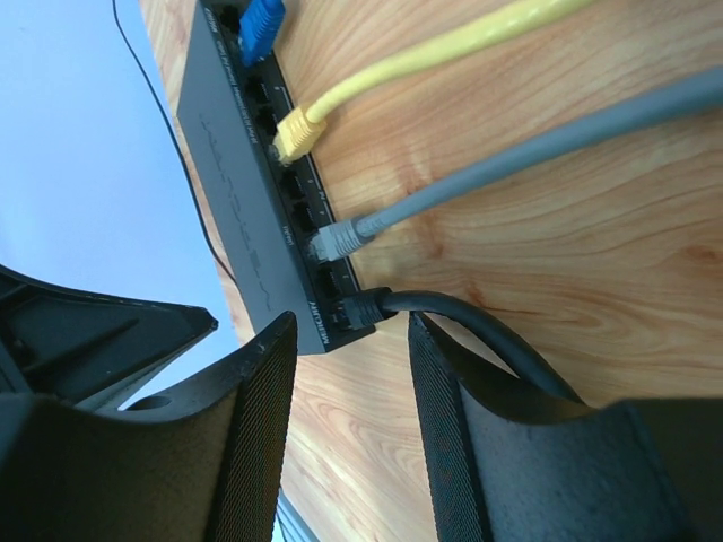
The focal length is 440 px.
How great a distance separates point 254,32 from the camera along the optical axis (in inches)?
6.61

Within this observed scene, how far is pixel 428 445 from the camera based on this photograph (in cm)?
11.8

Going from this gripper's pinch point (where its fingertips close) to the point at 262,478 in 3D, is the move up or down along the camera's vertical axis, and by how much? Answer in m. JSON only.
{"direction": "down", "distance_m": 0.028}

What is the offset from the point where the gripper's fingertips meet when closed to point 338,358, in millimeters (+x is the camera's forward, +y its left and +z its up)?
(85, 9, -27)

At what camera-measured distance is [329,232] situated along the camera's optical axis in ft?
0.543

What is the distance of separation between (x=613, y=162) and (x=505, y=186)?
28 mm

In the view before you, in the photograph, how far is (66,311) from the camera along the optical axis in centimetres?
20.4

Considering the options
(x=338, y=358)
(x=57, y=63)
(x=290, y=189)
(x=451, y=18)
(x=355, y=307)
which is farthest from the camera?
(x=57, y=63)

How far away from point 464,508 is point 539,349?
52 millimetres

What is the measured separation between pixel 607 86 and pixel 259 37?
132 millimetres

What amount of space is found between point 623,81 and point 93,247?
1.468 ft

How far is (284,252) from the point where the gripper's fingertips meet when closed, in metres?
0.052

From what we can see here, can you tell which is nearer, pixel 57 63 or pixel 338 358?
pixel 338 358

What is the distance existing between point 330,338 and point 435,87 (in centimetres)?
10.2

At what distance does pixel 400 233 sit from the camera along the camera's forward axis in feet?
0.504

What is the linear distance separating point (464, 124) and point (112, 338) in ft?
0.602

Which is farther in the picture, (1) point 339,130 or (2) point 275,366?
(1) point 339,130

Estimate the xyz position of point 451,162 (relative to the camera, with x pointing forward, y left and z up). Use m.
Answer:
(0.123, -0.027, 0.030)

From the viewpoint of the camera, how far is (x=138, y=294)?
0.428 metres

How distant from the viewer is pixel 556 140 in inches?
3.66

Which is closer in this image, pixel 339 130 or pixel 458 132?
pixel 458 132

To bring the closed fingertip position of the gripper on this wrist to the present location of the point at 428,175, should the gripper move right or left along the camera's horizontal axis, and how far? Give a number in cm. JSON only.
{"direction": "right", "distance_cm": 2.3}

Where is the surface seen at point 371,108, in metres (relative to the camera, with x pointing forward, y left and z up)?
(0.147, -0.005, 0.054)

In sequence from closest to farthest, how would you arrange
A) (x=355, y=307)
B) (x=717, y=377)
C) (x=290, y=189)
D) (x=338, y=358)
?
1. (x=717, y=377)
2. (x=355, y=307)
3. (x=290, y=189)
4. (x=338, y=358)

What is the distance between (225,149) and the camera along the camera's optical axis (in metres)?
0.210

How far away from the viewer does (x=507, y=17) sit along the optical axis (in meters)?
0.090

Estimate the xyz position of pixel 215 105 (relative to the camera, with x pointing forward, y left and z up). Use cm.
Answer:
(20.2, 6.5, 7.6)
